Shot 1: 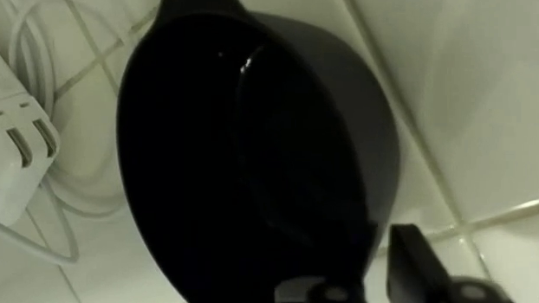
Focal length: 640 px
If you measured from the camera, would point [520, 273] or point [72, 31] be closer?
point [520, 273]
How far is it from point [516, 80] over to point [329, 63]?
49 mm
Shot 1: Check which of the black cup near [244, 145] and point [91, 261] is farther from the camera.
point [91, 261]
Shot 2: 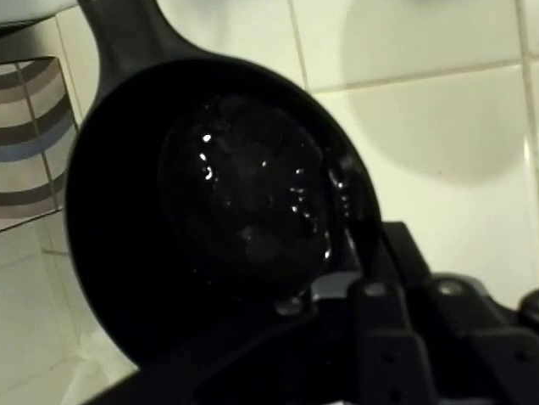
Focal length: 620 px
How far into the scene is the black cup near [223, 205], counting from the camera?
195 mm
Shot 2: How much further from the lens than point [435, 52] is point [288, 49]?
53 mm
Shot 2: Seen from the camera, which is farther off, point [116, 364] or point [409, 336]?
point [116, 364]
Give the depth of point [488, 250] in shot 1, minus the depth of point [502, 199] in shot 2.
-81 mm
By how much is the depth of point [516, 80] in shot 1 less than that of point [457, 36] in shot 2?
93 mm
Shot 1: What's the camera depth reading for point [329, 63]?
155 mm
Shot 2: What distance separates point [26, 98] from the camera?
441 mm
